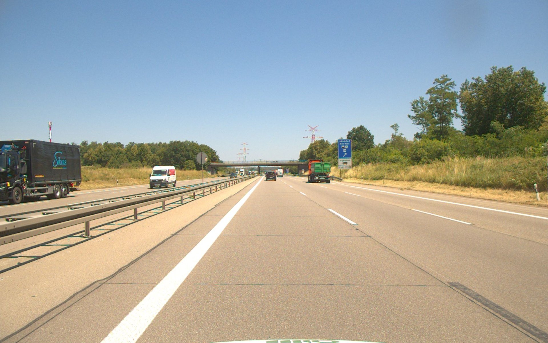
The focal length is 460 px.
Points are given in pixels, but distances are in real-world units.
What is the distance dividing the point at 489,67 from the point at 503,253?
75058mm

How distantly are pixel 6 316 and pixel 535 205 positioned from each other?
24.5 metres

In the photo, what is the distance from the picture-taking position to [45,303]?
17.4 feet

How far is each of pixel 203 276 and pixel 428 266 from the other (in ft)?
12.2

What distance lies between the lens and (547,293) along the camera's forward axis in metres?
5.94

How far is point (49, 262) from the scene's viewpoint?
26.0ft

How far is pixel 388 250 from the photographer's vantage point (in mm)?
9235

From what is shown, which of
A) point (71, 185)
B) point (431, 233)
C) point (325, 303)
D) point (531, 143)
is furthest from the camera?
point (531, 143)

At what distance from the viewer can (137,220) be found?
14720 millimetres

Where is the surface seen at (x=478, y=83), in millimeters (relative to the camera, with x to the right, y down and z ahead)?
(33722, -13699, 77633)

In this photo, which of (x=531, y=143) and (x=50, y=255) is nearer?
(x=50, y=255)

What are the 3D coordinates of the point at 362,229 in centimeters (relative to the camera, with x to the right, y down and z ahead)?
(230, 159, 1263)

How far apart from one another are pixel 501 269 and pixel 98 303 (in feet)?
20.1

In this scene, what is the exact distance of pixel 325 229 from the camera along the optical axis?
12.6 metres

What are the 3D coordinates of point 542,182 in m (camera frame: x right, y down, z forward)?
(15.32, 0.77, 26.78)

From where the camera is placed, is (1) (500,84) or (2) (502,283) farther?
(1) (500,84)

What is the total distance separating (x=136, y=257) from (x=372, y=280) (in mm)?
4219

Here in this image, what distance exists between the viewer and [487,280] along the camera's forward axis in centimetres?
671

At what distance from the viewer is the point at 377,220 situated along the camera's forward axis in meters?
15.2

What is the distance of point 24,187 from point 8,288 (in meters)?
27.1

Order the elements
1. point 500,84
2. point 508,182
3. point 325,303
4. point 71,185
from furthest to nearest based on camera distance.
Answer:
point 500,84
point 71,185
point 508,182
point 325,303

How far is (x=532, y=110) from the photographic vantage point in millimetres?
72017

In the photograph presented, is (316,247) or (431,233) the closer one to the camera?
(316,247)
